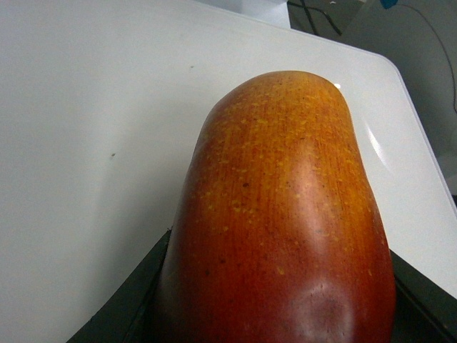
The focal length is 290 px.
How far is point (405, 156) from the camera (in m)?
0.201
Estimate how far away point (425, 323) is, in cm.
6.4
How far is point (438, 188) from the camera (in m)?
0.195
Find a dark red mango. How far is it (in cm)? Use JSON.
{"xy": [286, 214], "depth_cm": 5.9}
